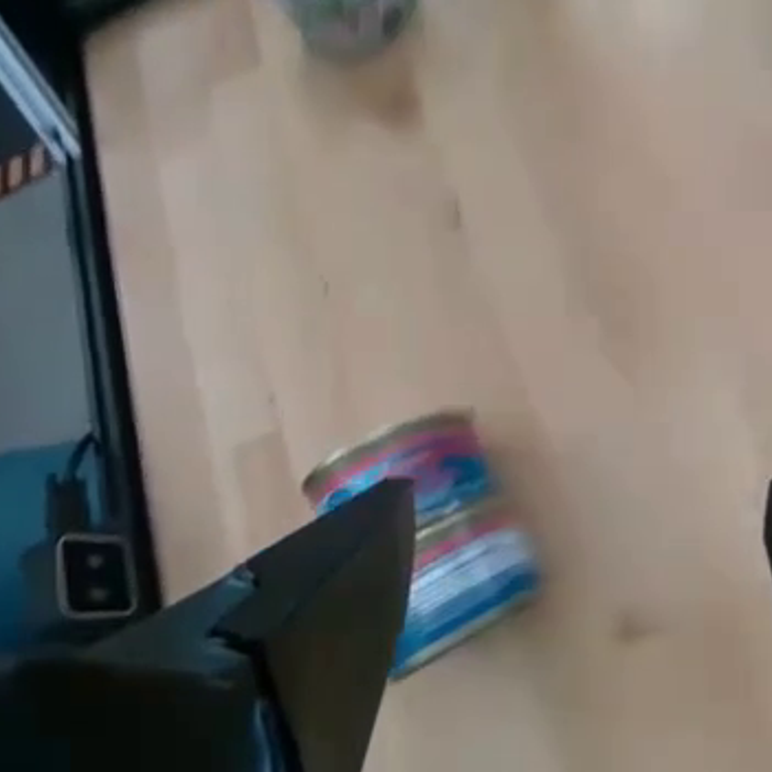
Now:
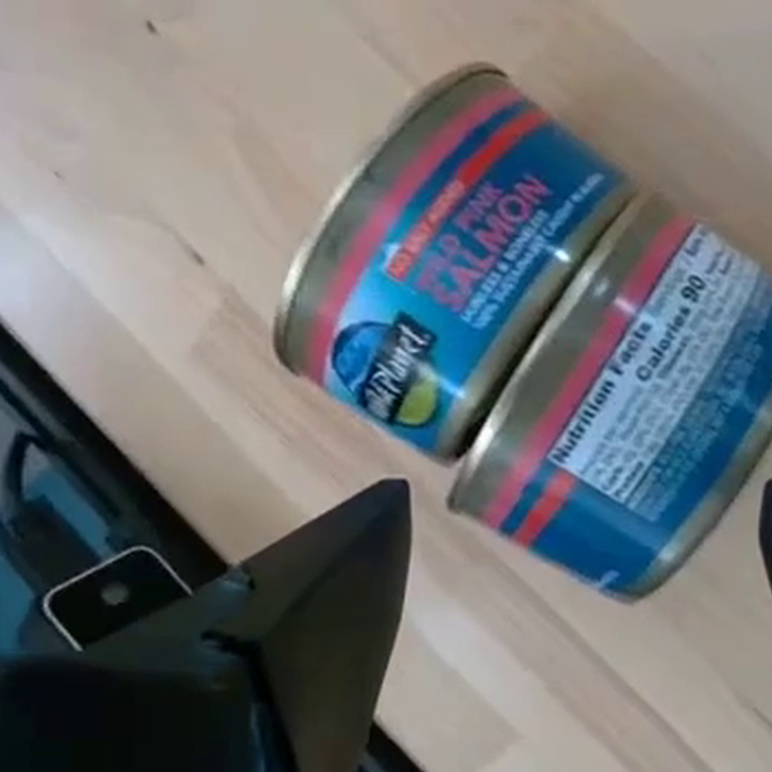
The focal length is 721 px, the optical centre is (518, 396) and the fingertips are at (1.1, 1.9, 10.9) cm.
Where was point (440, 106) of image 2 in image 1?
[438, 423]
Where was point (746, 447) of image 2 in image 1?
[477, 623]
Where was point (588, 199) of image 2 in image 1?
[475, 488]
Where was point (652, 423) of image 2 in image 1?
[444, 591]
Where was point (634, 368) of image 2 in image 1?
[449, 565]
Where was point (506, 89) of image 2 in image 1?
[470, 427]
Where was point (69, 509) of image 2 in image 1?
[91, 493]
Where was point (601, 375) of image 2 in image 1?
[436, 560]
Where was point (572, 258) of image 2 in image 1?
[455, 507]
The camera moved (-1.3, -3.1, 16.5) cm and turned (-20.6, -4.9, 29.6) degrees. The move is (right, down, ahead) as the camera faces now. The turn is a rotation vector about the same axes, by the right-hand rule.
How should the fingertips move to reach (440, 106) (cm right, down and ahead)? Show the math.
Same point in image 1: (438, 423)
Lens distortion: small
Without the rotation = (438, 423) rotated by (20.6, 4.9, -29.6) degrees = (453, 190)
Parallax in y = 190 - 106 = 84 px
Pixels from centre = 190 - 396 = -206 px
Depth = (focal length * move down - pixels from centre * move ahead) / parallax = (721 * (-3.1) - (-206) * 16.5) / 84 = (-2235.1 - (-3399)) / 84 = 1163.9 / 84 = 13.9 cm
Right of the camera = (x - centre x) * depth / focal length = (440 - 518) * 13.9 / 721 = -1.5 cm
Down from the camera = (y - centre y) * depth / focal length = (106 - 396) * 13.9 / 721 = -5.6 cm
From the fingertips = (right, down, depth) - fingertips = (-1.5, -5.6, 13.9) - (1.1, 1.9, 10.9) = (-2.6, -7.5, 3.0) cm
Would closing now pinch that exact spot? no
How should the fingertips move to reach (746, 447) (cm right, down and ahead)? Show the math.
Same point in image 1: (477, 623)
Lens distortion: small
Without the rotation = (477, 623) rotated by (20.6, 4.9, -29.6) degrees = (585, 343)
Parallax in x = 585 - 746 = -161 px
Pixels from centre = 585 - 518 = 67 px
Depth = (focal length * move right - pixels from centre * move ahead) / parallax = (721 * (-1.3) - 67 * 16.5) / (-161) = (-937.3 - 1105.5) / (-161) = -2042.8 / (-161) = 12.7 cm
Right of the camera = (x - centre x) * depth / focal length = (746 - 518) * 12.7 / 721 = 4.0 cm
Down from the camera = (y - centre y) * depth / focal length = (447 - 396) * 12.7 / 721 = 0.9 cm
From the fingertips = (right, down, depth) - fingertips = (4.0, 0.9, 12.7) - (1.1, 1.9, 10.9) = (2.9, -1.0, 1.8) cm
Would closing now pinch that exact spot? no
